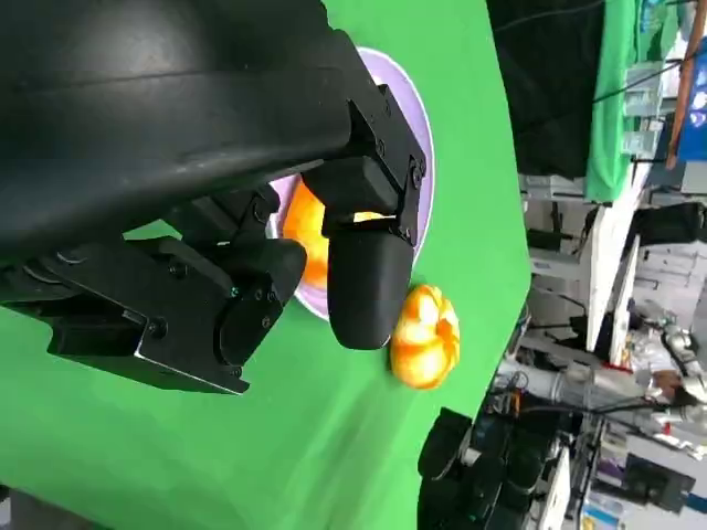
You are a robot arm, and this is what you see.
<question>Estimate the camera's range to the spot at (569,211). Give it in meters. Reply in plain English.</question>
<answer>Estimated at 3.541m.</answer>
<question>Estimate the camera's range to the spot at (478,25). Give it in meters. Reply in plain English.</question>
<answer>Estimated at 0.487m.</answer>
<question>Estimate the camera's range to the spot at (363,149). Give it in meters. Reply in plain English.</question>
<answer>Estimated at 0.112m.</answer>
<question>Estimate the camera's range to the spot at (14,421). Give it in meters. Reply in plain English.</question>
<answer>Estimated at 0.185m.</answer>
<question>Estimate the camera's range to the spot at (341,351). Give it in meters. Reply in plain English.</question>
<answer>Estimated at 0.367m.</answer>
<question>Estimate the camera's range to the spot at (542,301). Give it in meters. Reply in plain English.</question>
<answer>Estimated at 3.476m.</answer>
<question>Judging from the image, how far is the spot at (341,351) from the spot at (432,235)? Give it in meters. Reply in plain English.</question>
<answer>They're about 0.173m apart.</answer>
